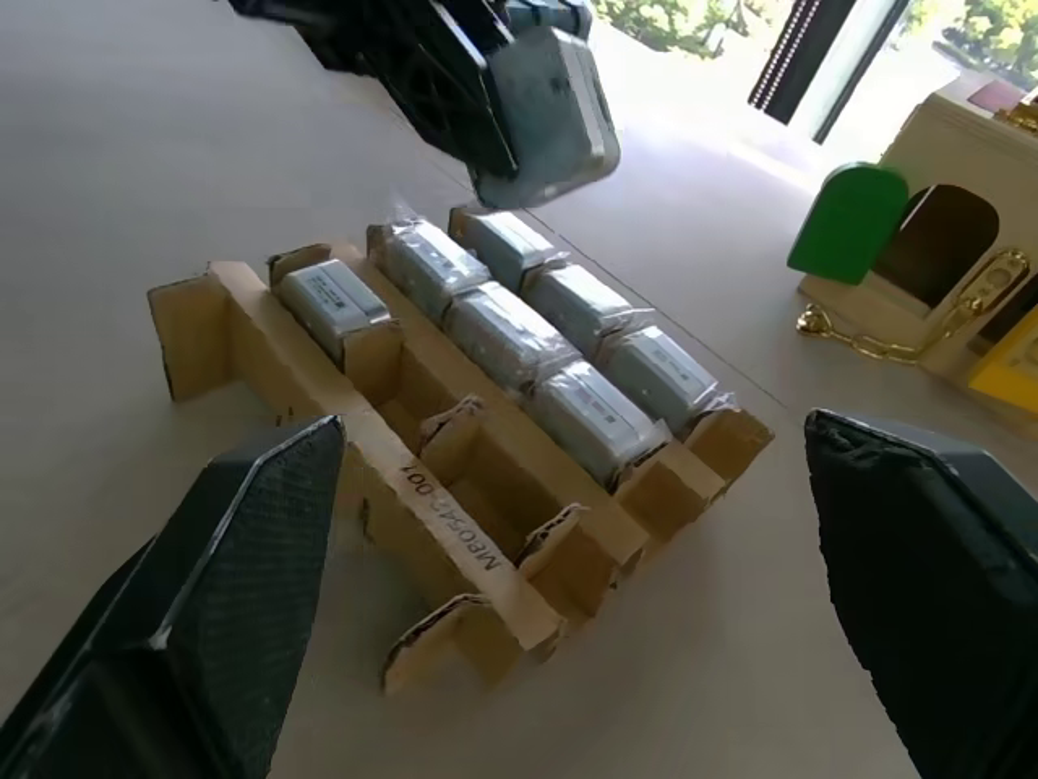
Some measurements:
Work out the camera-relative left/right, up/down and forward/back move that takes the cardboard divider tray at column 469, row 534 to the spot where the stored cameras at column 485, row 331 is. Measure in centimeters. 0.3 right, 6.6 up and 5.3 forward
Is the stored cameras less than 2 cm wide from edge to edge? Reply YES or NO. NO
